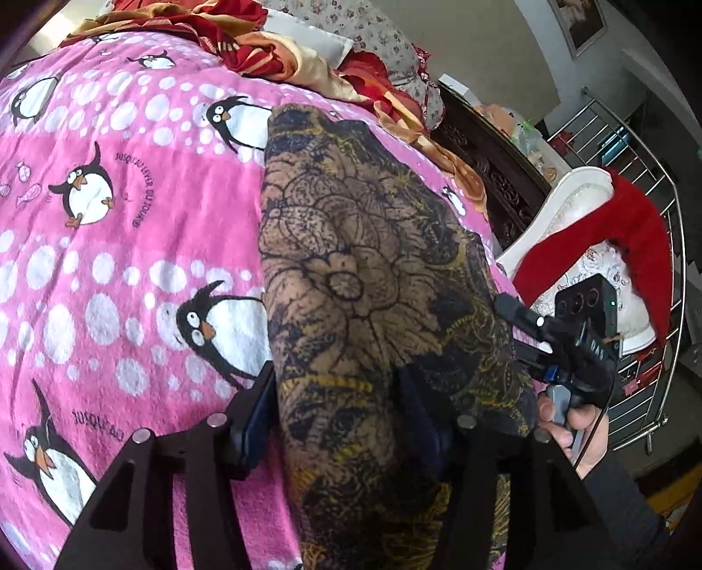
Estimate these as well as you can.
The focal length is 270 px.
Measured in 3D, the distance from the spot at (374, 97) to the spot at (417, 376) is 16.8 inches.
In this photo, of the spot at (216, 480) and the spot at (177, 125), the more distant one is the spot at (177, 125).
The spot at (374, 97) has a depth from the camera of 13.3 inches.
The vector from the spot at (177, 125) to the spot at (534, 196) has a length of 42.5 inches.
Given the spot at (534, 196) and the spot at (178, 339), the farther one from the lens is the spot at (534, 196).
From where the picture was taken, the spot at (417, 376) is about 3.8 inches away.
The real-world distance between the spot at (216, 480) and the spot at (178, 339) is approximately 2.5 inches.
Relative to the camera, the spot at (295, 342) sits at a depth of 3.7 inches.
